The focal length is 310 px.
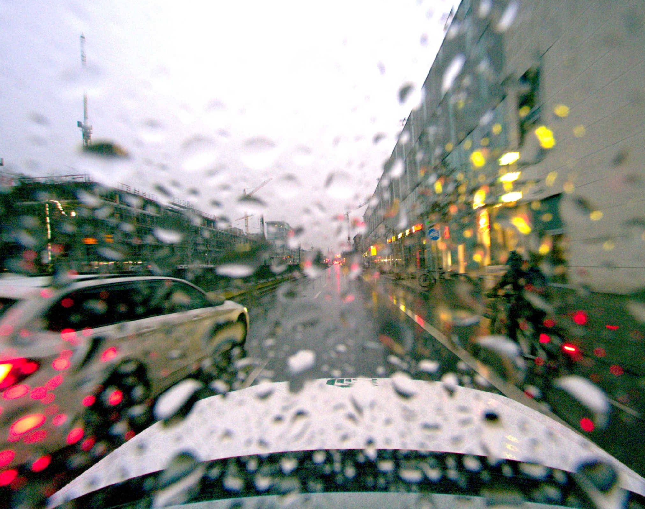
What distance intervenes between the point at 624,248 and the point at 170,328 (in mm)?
11599

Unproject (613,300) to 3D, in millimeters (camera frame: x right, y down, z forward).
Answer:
(8936, 1400, 8721)

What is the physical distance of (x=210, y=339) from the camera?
14.9ft

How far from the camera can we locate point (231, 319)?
5.30m

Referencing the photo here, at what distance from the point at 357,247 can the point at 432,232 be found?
28832mm

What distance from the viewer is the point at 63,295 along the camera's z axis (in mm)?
2659

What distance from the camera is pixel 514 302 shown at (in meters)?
3.60

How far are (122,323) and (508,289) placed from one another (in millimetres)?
4282

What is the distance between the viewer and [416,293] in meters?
13.7

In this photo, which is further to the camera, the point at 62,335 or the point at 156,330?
the point at 156,330

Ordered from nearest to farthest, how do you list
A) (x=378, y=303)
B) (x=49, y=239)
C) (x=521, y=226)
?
(x=521, y=226), (x=378, y=303), (x=49, y=239)

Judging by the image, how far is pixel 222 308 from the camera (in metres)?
5.29

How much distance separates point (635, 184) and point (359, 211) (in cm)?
3452

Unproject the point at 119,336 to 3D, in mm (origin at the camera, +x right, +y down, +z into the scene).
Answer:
(-1788, 727, 2902)

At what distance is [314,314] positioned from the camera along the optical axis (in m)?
9.40

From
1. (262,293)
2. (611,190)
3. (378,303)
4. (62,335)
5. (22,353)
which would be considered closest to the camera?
(22,353)

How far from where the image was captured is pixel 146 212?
8134cm

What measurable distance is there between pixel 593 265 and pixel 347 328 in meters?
8.74

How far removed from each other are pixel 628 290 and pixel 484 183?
520cm

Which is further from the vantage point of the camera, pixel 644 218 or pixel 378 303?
pixel 378 303

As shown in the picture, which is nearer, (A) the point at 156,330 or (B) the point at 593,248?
(A) the point at 156,330

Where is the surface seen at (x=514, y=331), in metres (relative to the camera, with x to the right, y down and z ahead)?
(2.32, 0.92, 3.52)

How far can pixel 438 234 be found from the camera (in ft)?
44.1
